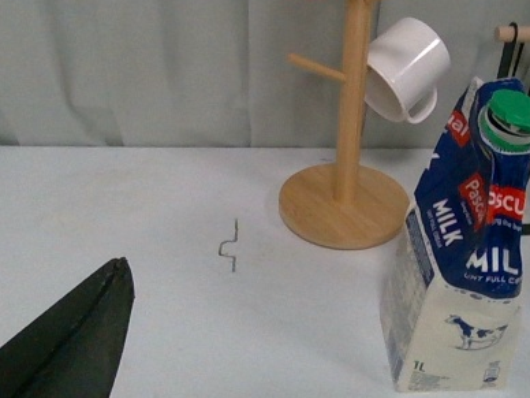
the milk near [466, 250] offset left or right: right 86mm
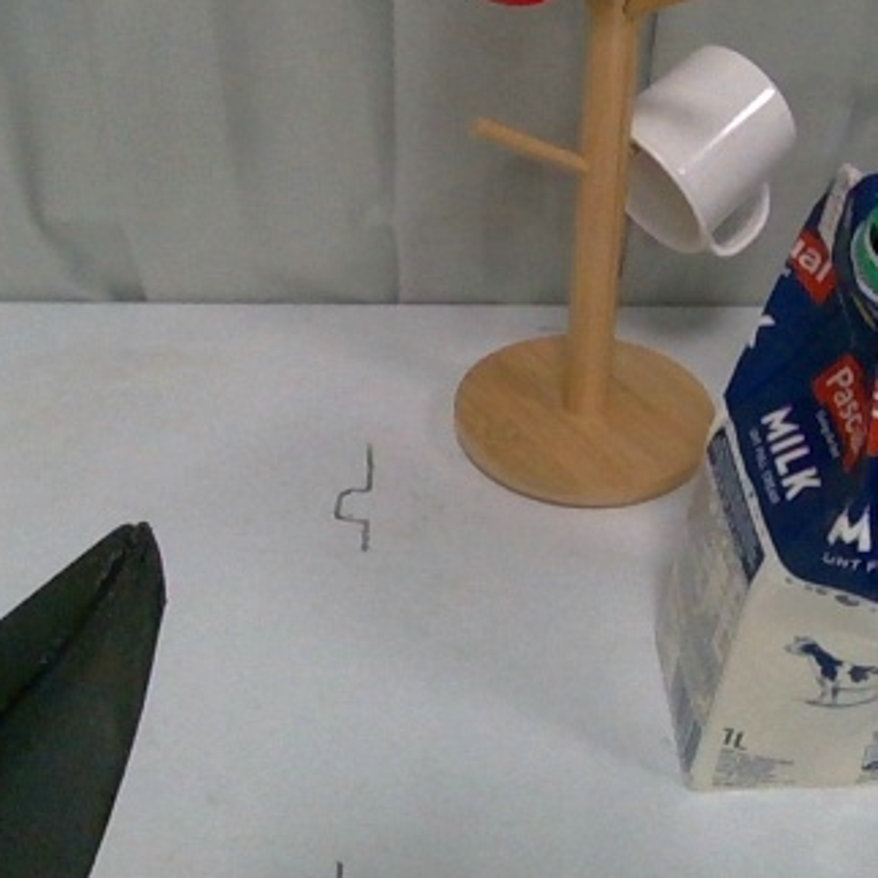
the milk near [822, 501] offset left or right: right 86mm
